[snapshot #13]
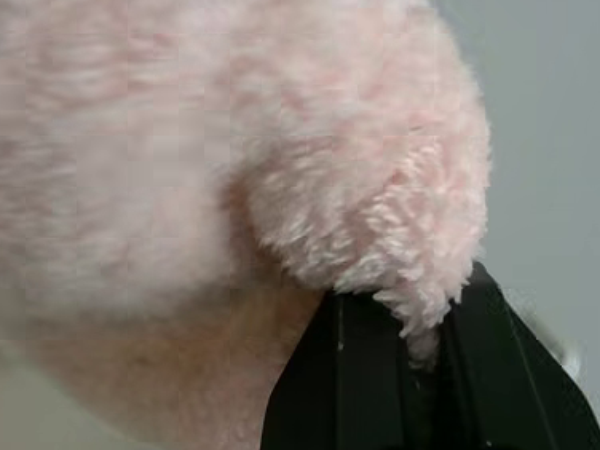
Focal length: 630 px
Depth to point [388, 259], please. 6.9cm
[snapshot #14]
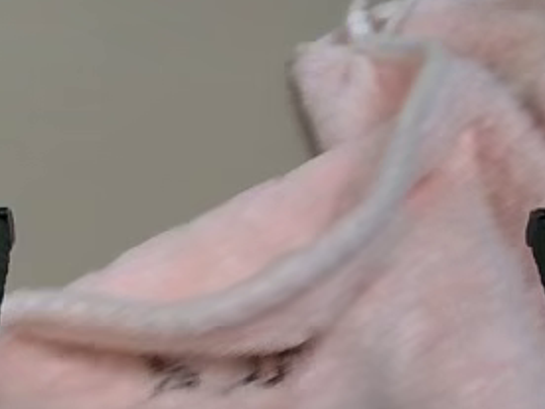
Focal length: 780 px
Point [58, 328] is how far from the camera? 15.8cm
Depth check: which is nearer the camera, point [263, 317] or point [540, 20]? Point [263, 317]
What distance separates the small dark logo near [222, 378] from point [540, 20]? 23.4cm
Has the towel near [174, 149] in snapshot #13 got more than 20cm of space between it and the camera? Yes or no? No
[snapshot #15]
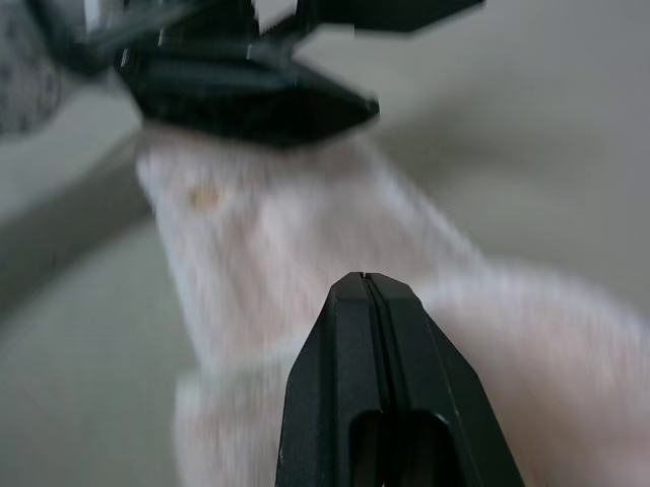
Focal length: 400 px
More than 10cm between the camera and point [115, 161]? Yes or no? Yes
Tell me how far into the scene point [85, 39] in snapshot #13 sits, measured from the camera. 6.2cm
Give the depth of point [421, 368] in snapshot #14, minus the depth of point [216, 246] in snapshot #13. 8.4cm
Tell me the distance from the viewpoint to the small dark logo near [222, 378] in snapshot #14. 16.1cm
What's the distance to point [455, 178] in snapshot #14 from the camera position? 22.3cm
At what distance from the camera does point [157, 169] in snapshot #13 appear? 7.1cm
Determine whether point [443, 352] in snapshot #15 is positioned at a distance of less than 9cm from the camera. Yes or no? Yes
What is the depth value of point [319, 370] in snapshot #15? 6.4cm
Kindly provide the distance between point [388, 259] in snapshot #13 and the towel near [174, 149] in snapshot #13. 2.6cm
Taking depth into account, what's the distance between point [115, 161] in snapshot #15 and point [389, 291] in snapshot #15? 21.0cm
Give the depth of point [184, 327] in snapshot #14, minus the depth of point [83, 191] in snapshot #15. -7.5cm
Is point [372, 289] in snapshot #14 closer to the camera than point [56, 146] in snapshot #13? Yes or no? No
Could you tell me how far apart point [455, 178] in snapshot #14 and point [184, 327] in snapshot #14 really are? 10.4cm
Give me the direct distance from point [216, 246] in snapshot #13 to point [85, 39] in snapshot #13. 2.9cm
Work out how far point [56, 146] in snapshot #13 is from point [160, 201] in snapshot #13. 1.3cm
